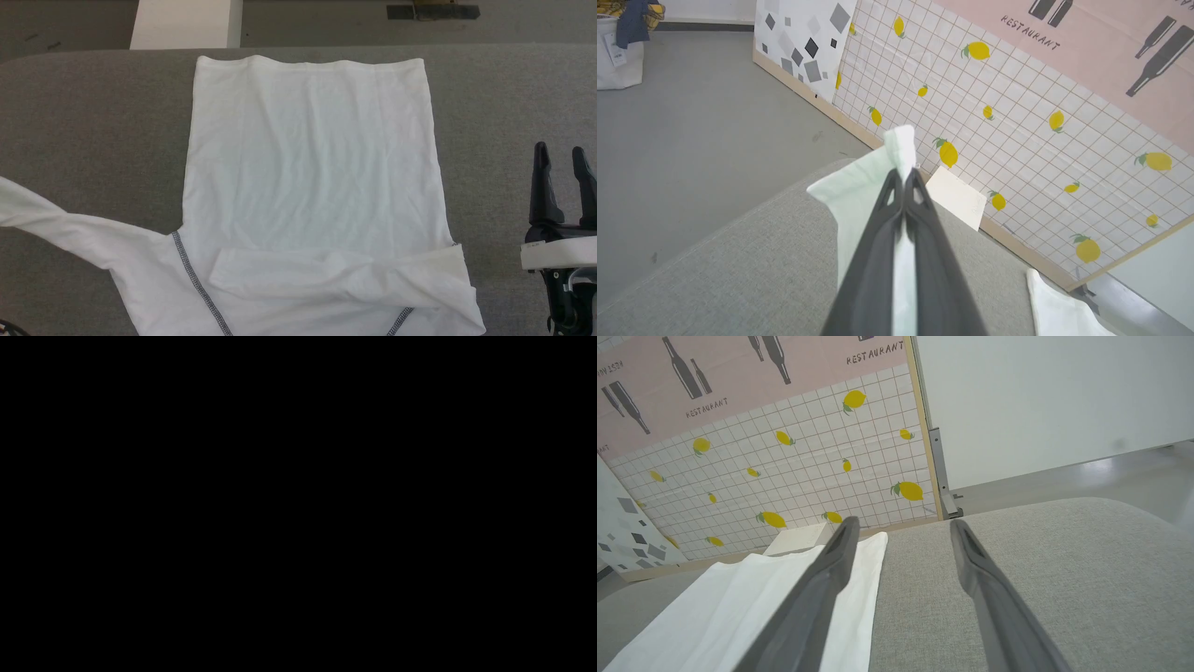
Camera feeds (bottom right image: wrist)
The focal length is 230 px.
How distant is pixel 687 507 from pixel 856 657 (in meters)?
1.149

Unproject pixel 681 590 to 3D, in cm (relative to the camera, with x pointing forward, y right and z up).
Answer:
(39.4, -38.3, -15.6)

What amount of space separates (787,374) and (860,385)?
228 millimetres

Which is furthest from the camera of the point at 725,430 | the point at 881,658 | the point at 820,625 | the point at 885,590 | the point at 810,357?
the point at 725,430

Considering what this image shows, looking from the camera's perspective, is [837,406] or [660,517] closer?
[837,406]

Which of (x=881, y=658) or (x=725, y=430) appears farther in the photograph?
(x=725, y=430)

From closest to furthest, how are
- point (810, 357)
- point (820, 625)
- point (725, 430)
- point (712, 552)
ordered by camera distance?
point (820, 625)
point (810, 357)
point (725, 430)
point (712, 552)

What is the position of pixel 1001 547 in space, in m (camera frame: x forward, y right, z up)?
(0.294, 0.134, -0.056)

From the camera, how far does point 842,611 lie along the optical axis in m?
0.259

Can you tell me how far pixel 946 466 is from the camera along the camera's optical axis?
1.015 meters

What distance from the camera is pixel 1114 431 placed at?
0.907 meters

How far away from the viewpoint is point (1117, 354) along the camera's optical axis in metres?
0.778

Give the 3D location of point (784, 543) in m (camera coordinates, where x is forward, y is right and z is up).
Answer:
(0.901, -0.442, -0.159)

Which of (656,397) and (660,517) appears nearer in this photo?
(656,397)

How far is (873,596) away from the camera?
0.267 m

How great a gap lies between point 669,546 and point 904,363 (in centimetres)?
135.7

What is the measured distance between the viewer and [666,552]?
1097 millimetres

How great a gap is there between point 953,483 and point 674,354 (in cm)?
109.2

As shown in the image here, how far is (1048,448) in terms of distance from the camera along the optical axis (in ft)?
3.135

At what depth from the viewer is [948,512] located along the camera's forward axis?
90.3cm

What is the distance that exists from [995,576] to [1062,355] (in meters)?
1.064

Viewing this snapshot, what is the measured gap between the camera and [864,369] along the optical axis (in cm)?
68.6

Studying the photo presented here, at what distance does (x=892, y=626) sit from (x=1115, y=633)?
189mm
